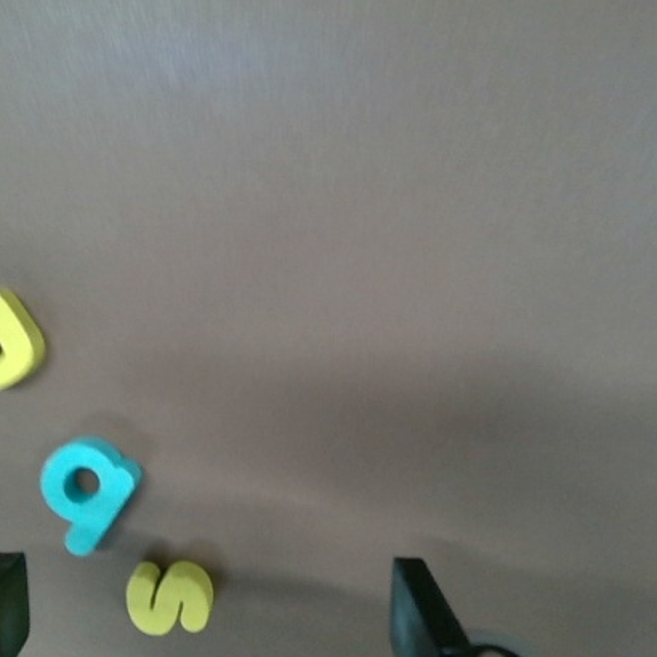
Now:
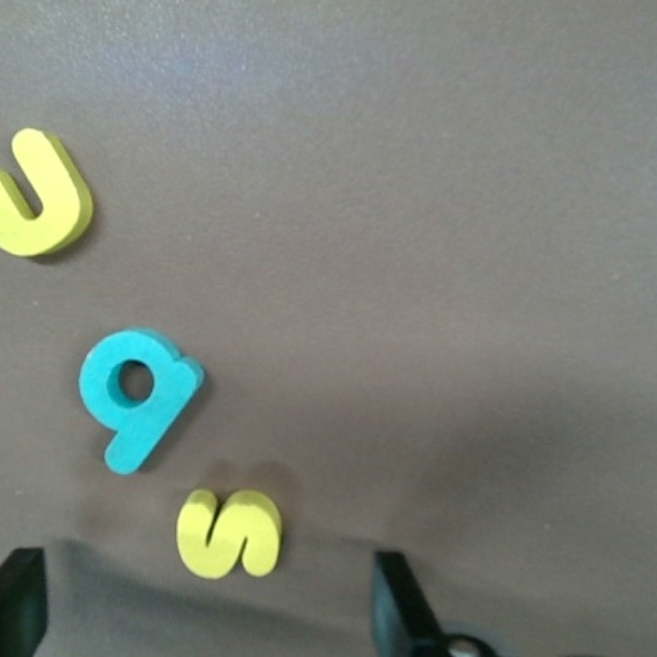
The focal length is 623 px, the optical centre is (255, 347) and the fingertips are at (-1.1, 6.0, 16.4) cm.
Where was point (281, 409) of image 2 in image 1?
[206, 496]
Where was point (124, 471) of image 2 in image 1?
[80, 553]
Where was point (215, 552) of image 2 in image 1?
[158, 614]
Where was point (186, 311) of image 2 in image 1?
[125, 422]
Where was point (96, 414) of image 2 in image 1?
[56, 509]
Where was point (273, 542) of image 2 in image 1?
[204, 605]
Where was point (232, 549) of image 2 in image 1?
[172, 611]
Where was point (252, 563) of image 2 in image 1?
[188, 622]
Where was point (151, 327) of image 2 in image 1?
[97, 436]
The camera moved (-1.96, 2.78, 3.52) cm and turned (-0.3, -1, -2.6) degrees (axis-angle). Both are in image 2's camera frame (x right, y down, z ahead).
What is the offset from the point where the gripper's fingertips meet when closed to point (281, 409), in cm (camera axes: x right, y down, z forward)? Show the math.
Same point in image 1: (206, 496)
Lens distortion: small
With the camera's turn undone = (206, 496) rotated by (0.3, 1, 2.6) degrees = (210, 490)
Disparity in y = 490 - 409 = 81 px
Pixels from centre = 490 - 347 = 143 px
Depth = (focal length · move down - pixels from centre · move ahead) / disparity = (623 · 2.78 - 143 · 3.52) / 81 = (1731.94 - 503.36) / 81 = 1228.58 / 81 = 15.2 cm
Right of the camera = (x - centre x) · depth / focal length = (281 - 255) · 15.2 / 623 = 0.6 cm
Down from the camera = (y - centre y) · depth / focal length = (409 - 347) · 15.2 / 623 = 1.5 cm
Offset = (right, down, depth) - fingertips = (0.6, 1.5, 15.2) - (-1.1, 6.0, 16.4) = (1.7, -4.5, -1.2) cm
If I closed now, would that point be between the fingertips? no
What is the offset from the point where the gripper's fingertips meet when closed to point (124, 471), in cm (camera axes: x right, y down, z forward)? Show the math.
Same point in image 1: (80, 553)
Lens distortion: small
With the camera's turn undone = (80, 553) rotated by (0.3, 1, 2.6) degrees = (83, 541)
Disparity in y = 541 - 471 = 70 px
Pixels from centre = 541 - 347 = 194 px
Depth = (focal length · move down - pixels from centre · move ahead) / disparity = (623 · 2.78 - 194 · 3.52) / 70 = (1731.94 - 682.88) / 70 = 1049.06 / 70 = 15.0 cm
Right of the camera = (x - centre x) · depth / focal length = (124 - 255) · 15.0 / 623 = -3.2 cm
Down from the camera = (y - centre y) · depth / focal length = (471 - 347) · 15.0 / 623 = 3.0 cm
Offset = (right, down, depth) - fingertips = (-3.2, 3.0, 15.0) - (-1.1, 6.0, 16.4) = (-2.1, -3.0, -1.4) cm
If I closed now, would that point be between the fingertips? no
